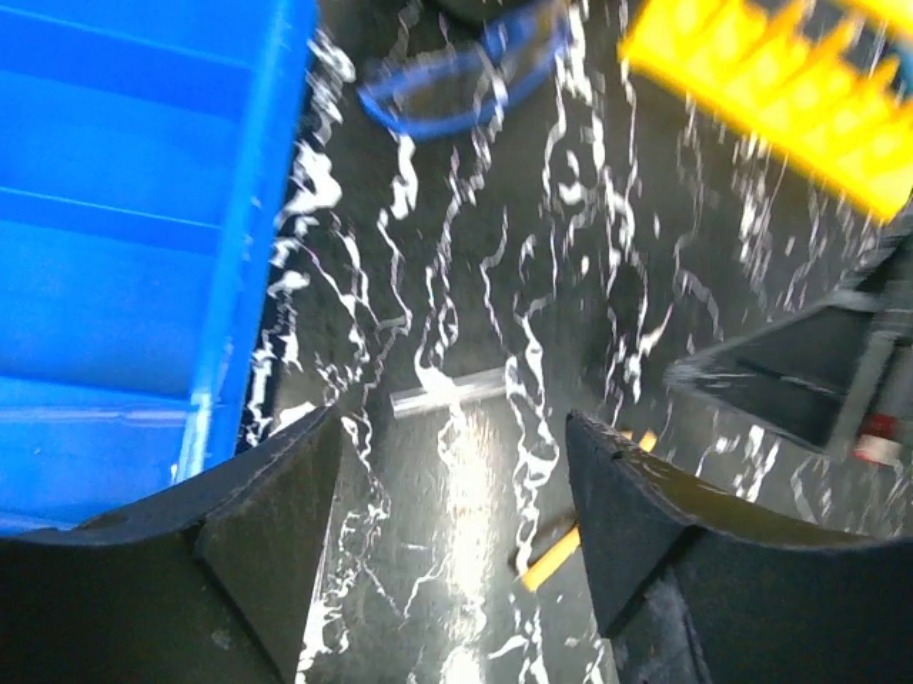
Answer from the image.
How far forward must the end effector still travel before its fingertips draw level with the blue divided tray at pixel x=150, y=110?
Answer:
Something like 219mm.
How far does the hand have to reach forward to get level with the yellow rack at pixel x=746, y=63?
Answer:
290mm or so.
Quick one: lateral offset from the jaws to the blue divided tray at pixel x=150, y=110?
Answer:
Maybe 173mm left.
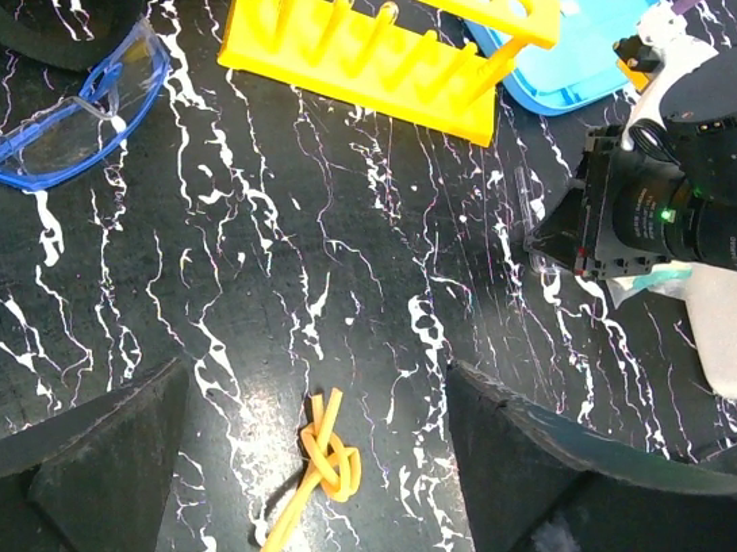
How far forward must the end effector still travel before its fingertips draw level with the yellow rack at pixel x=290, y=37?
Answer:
Something like 332mm.
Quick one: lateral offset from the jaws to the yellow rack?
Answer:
Maybe 24mm left.
